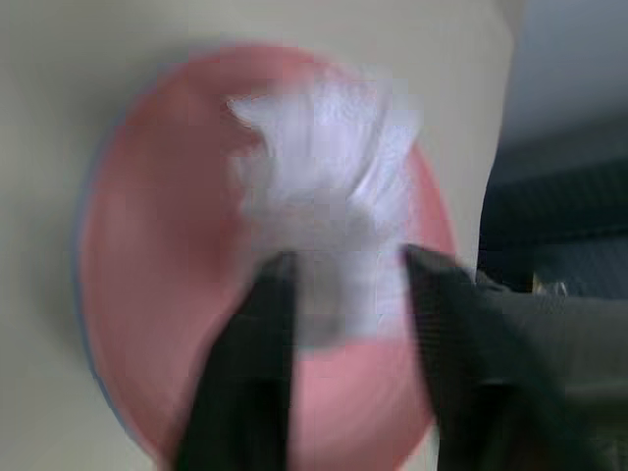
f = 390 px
lens-to-point (301, 179) distance	11.5 centimetres
farthest of point (593, 258) and point (172, 308)	point (593, 258)
point (442, 262) z distance from camera	8.8 centimetres
measured depth of point (367, 293)	11.1 centimetres
